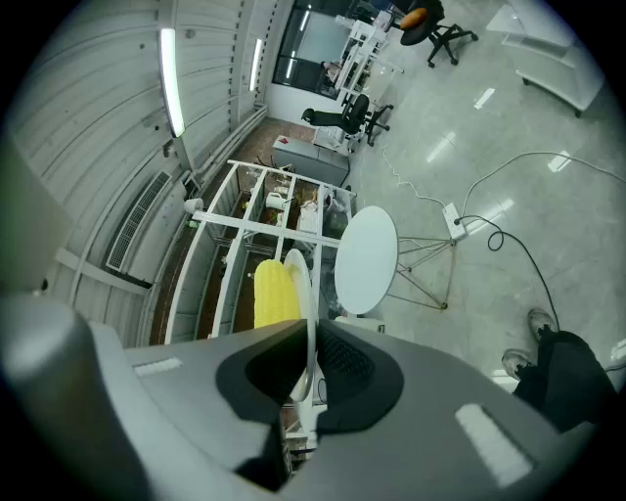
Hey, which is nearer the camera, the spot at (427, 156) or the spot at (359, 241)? The spot at (359, 241)
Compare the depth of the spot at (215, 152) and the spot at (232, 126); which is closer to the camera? The spot at (215, 152)
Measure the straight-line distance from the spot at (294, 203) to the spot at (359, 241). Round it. 2.0 meters
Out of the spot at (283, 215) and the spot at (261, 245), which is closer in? The spot at (283, 215)
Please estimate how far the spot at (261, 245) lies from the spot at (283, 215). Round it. 0.6 meters
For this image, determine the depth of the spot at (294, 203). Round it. 2.4 meters
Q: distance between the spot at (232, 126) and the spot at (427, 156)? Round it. 4.0 meters
